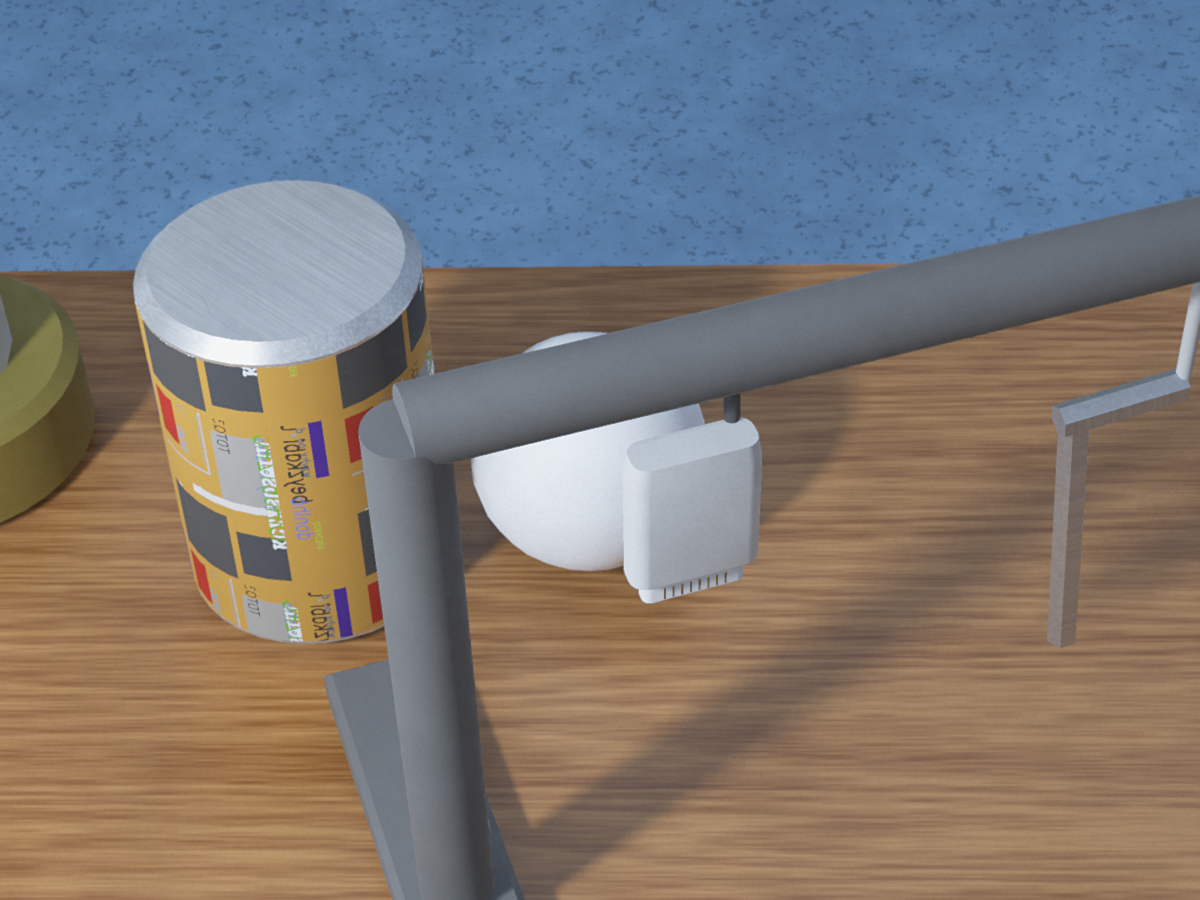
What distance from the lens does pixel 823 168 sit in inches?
75.85

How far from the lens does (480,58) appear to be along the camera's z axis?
205.8 centimetres

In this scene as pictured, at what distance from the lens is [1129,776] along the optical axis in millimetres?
604

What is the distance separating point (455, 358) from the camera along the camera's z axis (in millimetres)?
732

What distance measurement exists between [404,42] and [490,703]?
1.522 m

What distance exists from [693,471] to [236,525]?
0.173 meters

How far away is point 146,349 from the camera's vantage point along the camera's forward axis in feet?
1.960

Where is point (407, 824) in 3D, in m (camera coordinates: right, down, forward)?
(-0.048, 0.094, 0.584)

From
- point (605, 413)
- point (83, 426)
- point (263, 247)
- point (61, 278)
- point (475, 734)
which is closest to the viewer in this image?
point (605, 413)

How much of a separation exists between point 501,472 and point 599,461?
0.028m

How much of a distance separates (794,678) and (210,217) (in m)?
0.199

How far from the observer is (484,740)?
619 mm

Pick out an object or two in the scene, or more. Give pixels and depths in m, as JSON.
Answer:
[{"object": "plug", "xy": [691, 508], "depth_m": 0.492}, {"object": "hex key", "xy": [1073, 480], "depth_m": 0.537}]

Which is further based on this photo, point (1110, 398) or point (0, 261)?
point (0, 261)

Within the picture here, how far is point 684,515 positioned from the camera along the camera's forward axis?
0.493 m

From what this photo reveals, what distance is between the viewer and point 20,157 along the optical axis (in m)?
1.968

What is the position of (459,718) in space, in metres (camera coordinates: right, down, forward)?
(-0.031, 0.059, 0.515)

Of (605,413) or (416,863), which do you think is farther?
(416,863)
